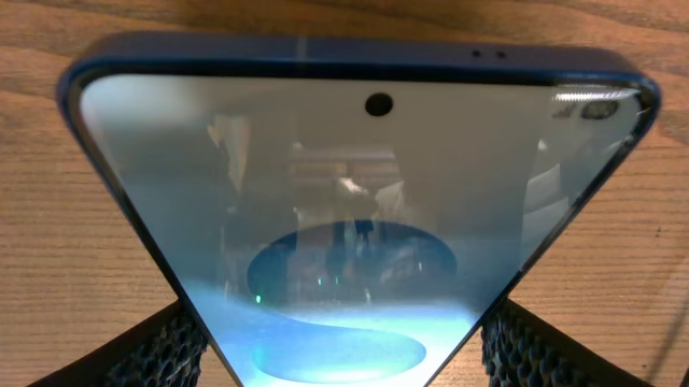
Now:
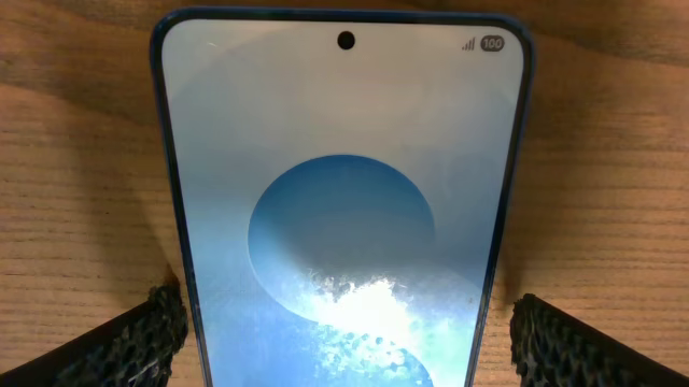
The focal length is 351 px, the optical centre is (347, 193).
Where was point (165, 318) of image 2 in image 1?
on the gripper
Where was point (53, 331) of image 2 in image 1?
[146, 290]
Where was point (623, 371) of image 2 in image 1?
on the gripper
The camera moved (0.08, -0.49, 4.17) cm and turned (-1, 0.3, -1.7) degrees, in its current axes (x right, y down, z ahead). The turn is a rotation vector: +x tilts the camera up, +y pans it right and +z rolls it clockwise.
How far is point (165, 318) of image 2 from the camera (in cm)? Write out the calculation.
In image 1: it moves with the camera, so can't triangulate
Estimated depth ≈ 9.2 cm
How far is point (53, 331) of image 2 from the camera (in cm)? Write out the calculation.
In image 1: (146, 290)
Lens distortion: small
Without the rotation = (146, 290) rotated by (1, -0.3, 1.7) degrees = (142, 278)
Parallax in x = 142 − 53 = 89 px
Pixels from centre = 142 − 347 = -205 px
Depth = (focal length × move right − pixels from centre × move ahead) / parallax = (351 × 0.08 − (-205) × 4.17) / 89 = (28.08 − (-854.85)) / 89 = 882.93 / 89 = 9.9 cm
